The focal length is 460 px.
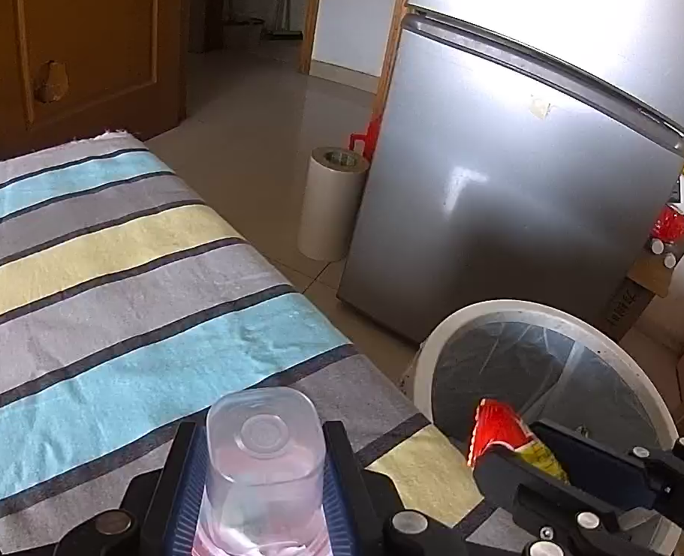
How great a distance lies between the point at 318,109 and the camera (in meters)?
2.017

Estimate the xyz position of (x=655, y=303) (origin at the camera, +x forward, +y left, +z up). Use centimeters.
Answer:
(121.0, -99.9, -5.5)

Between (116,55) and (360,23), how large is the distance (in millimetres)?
1468

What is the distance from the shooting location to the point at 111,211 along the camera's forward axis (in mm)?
279

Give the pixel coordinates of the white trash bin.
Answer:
[442, 346]

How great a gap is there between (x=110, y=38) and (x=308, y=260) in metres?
0.897

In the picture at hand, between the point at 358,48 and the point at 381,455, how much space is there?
8.191 feet

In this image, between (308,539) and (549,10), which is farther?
(549,10)

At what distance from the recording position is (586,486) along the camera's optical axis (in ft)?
0.459

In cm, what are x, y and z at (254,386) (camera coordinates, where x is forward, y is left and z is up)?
(20.0, 3.8, -4.8)

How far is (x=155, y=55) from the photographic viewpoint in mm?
1320

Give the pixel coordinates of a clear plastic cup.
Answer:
(262, 466)

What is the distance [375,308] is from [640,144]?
60.1 cm

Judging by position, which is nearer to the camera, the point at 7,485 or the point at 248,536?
the point at 248,536

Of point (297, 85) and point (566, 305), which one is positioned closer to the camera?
point (566, 305)

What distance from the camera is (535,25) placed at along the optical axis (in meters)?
0.546

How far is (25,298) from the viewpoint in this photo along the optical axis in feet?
0.677

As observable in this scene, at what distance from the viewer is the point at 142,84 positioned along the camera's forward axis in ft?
4.357

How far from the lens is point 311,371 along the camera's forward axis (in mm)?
215
